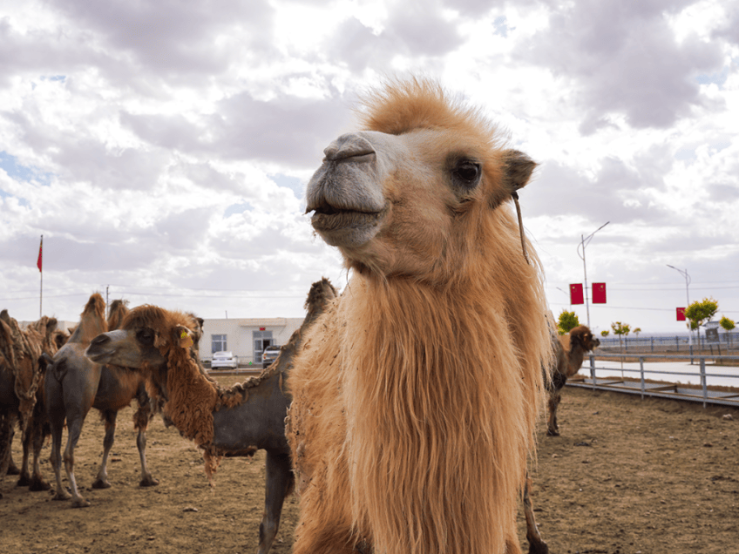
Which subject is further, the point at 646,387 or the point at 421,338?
the point at 646,387

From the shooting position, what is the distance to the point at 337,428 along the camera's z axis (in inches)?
86.9

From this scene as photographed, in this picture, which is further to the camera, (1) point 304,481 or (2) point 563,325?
(2) point 563,325

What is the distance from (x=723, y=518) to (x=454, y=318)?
19.8ft

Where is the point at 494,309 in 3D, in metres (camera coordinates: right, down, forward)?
(0.45, 0.12, 2.00)

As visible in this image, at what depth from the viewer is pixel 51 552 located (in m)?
5.45

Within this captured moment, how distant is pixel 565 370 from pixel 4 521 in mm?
10097

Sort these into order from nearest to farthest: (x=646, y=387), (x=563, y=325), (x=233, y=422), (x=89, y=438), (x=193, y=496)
(x=233, y=422) < (x=193, y=496) < (x=89, y=438) < (x=646, y=387) < (x=563, y=325)

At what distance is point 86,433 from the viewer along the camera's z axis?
12561mm

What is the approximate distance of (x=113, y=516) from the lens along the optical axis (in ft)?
21.6

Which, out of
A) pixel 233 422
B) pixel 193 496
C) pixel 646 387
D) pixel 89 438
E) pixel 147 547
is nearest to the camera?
pixel 233 422

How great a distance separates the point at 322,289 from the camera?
5068mm

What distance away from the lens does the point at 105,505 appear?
7006 mm

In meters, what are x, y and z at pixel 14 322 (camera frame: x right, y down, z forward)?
(-5.46, 0.70, 8.14)

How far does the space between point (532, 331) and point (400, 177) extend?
901mm

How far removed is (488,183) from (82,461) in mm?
10055

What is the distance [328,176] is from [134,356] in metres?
3.99

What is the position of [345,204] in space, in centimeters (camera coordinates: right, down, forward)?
(-7, -21, 154)

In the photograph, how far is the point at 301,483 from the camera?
322 cm

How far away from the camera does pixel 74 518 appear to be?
6.47 m

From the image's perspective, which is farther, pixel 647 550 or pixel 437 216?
pixel 647 550

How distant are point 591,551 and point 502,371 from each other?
454 centimetres

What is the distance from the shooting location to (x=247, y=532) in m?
6.12
